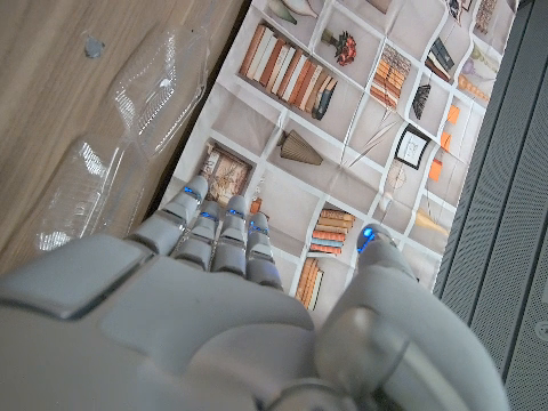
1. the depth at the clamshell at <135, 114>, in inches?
about 12.8 inches
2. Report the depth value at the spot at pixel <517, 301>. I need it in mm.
about 1131 millimeters
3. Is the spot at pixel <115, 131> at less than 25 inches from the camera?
yep
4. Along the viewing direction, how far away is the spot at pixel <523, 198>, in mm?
about 1284 millimeters
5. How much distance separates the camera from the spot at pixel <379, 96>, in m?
about 0.767 meters
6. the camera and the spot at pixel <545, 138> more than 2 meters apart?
nope
